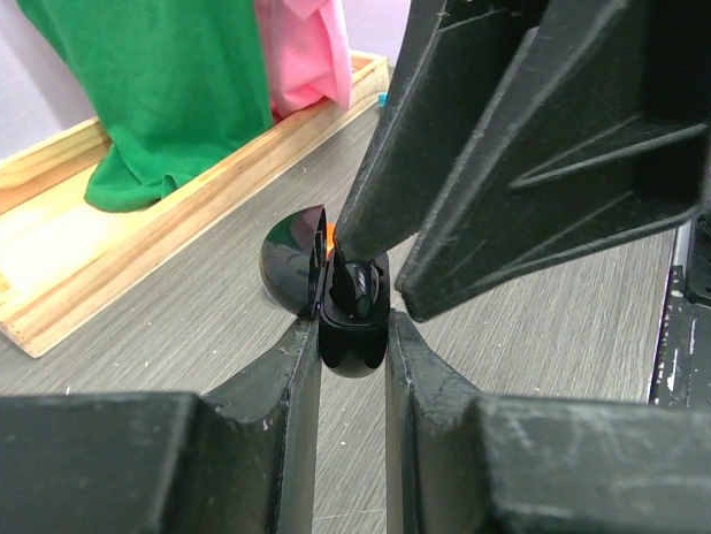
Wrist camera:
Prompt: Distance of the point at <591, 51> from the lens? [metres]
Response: 0.08 m

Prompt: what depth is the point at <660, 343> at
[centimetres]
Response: 35 cm

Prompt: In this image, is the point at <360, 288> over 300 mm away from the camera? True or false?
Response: False

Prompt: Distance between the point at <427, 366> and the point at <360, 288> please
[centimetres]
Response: 4 cm

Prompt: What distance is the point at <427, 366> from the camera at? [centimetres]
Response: 10 cm

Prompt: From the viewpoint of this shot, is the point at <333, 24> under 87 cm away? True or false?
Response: True

